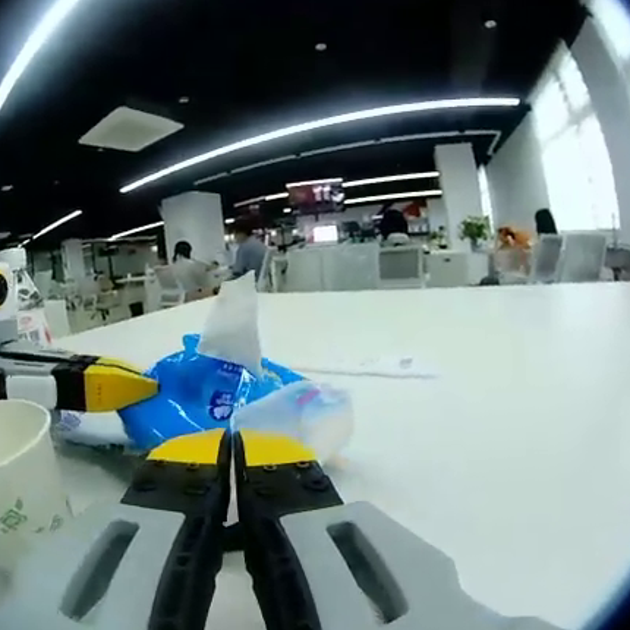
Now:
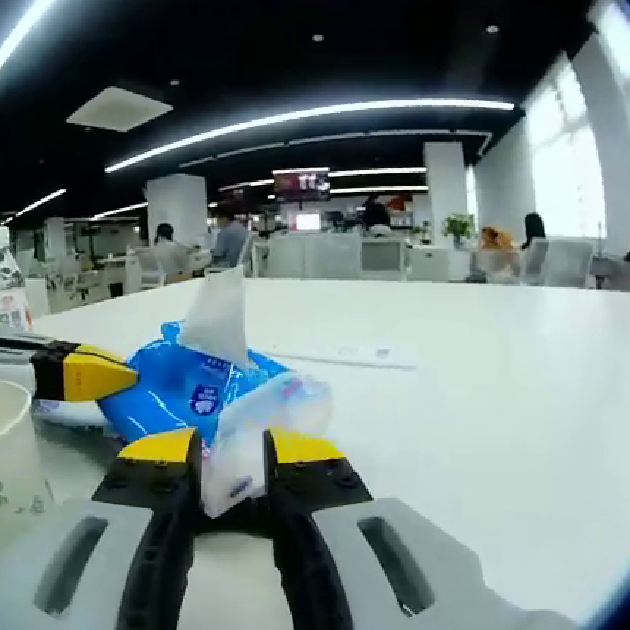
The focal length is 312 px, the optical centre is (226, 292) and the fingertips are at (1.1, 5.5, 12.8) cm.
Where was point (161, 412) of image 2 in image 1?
[183, 421]
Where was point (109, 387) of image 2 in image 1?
[129, 397]
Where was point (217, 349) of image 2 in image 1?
[233, 355]
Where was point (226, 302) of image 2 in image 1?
[240, 310]
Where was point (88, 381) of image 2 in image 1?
[109, 391]
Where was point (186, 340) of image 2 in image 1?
[204, 348]
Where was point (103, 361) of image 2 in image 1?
[123, 372]
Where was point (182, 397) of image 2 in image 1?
[201, 404]
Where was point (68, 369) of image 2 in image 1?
[89, 380]
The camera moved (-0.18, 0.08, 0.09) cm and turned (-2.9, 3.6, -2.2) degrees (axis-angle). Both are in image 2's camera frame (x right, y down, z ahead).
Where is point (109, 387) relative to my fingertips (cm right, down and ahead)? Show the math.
Same point in image 1: (129, 397)
Lens distortion: too large to triangulate
Estimated depth ≈ 17.4 cm
Right of the camera ≈ -7.2 cm
Down from the camera ≈ 5.8 cm
From the fingertips = (right, down, depth) − fingertips = (-7.2, 5.8, 17.4) − (1.1, 5.5, 12.8) = (-8.3, 0.3, 4.6) cm
Would closing now pinch that exact spot? no
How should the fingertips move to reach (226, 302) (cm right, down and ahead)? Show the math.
Same point in image 1: (240, 310)
Lens distortion: small
With the camera's turn undone = (240, 310) rotated by (2.9, -3.6, 2.2) degrees = (220, 294)
Parallax in y = 294 − 302 = -8 px, too small to triangulate
Estimated depth ≈ 18.1 cm
Right of the camera = (x − centre x) × depth ÷ focal length = (226 − 226) × 18.1 ÷ 312 = 0.0 cm
Down from the camera = (y − centre y) × depth ÷ focal length = (302 − 292) × 18.1 ÷ 312 = 0.6 cm
From the fingertips = (right, down, depth) − fingertips = (0.0, 0.6, 18.1) − (1.1, 5.5, 12.8) = (-1.1, -4.9, 5.3) cm
Would closing now pinch that exact spot? no
